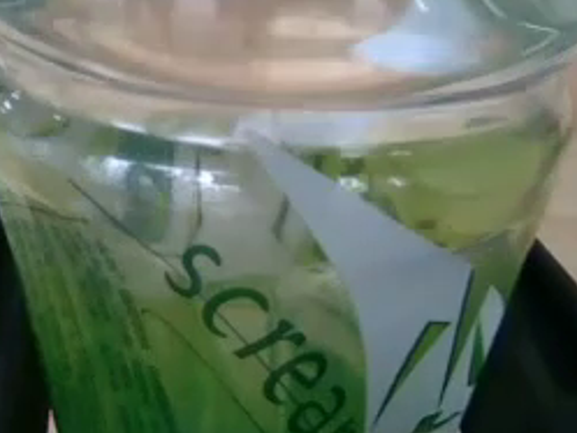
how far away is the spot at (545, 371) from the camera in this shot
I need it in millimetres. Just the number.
90
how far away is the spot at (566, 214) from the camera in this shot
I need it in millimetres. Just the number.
352
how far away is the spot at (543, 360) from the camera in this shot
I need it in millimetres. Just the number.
94
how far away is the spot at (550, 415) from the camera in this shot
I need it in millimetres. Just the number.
83
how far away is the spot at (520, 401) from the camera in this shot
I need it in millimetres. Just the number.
90
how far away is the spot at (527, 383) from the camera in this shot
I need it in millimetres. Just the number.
89
